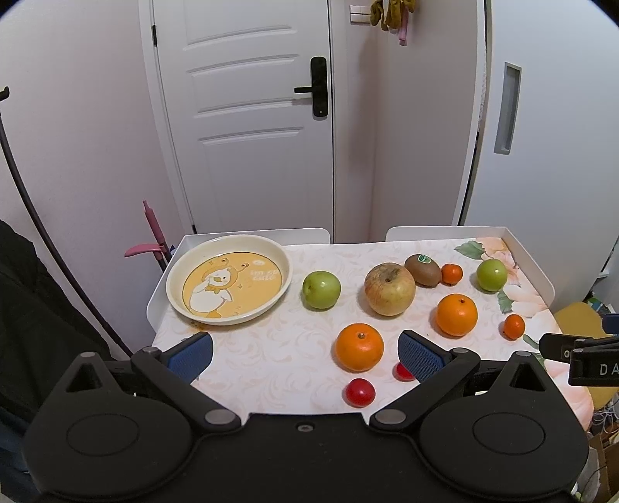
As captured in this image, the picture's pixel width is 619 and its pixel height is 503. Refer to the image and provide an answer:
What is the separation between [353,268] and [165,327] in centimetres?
31.4

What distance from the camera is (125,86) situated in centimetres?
81.9

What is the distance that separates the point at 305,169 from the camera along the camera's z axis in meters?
1.315

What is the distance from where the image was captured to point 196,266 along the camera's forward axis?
1.585 feet

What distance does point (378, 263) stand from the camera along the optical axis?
0.490 metres

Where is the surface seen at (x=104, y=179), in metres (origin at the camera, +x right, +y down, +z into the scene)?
(-0.711, -0.317, 0.801)

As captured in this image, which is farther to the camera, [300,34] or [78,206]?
[300,34]

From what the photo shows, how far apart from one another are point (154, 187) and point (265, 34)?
845 millimetres

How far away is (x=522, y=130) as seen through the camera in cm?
43.4

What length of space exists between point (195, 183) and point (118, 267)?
618 millimetres

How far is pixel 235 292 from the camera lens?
440 mm

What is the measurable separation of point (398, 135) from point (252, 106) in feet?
2.142

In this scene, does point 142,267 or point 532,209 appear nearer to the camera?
point 532,209

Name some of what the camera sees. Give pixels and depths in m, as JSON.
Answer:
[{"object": "bare plate", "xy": [285, 266], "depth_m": 0.456}]

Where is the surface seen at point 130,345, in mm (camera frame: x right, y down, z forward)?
(-683, 294, 945)

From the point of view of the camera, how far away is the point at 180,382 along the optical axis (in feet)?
0.246

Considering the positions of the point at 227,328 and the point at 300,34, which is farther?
the point at 300,34

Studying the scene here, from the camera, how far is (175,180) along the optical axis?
1311 millimetres
